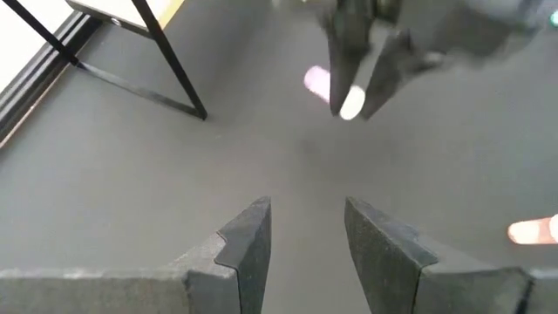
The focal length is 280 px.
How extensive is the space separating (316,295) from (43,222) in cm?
31.5

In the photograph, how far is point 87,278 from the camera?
0.034 metres

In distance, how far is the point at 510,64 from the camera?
0.368 m

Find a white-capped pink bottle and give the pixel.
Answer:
[317, 81]

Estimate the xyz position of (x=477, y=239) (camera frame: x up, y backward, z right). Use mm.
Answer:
(-86, -301, 211)

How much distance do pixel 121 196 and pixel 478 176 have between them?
0.413 m

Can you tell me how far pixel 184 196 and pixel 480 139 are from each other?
35.8cm

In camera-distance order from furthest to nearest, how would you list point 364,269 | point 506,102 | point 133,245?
point 506,102 → point 133,245 → point 364,269

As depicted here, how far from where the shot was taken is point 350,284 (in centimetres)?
29.0

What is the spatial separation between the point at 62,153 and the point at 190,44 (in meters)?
0.215

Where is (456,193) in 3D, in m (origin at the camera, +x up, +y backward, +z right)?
(-0.038, -0.317, 0.198)

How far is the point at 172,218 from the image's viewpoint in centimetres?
31.6

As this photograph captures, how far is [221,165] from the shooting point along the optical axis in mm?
334

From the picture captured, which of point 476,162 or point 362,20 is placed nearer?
point 362,20

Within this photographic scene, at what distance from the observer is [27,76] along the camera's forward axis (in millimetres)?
355

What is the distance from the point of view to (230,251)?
6.3 cm

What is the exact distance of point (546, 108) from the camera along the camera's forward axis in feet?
1.136

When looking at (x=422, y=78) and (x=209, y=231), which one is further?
(x=422, y=78)
